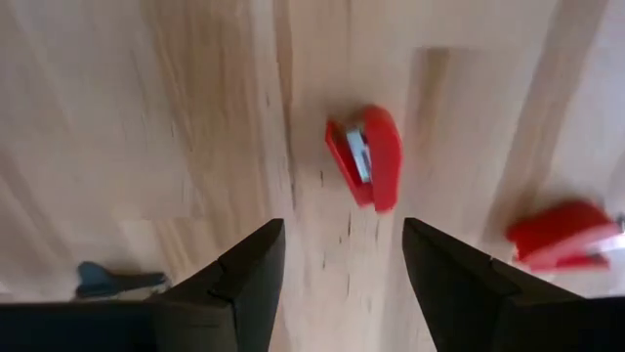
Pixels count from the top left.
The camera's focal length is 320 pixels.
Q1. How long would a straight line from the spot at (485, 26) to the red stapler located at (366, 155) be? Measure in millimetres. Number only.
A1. 59

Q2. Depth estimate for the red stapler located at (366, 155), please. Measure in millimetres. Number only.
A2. 117

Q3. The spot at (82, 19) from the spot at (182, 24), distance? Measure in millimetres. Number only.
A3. 34

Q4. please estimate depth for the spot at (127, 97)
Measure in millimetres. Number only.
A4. 123

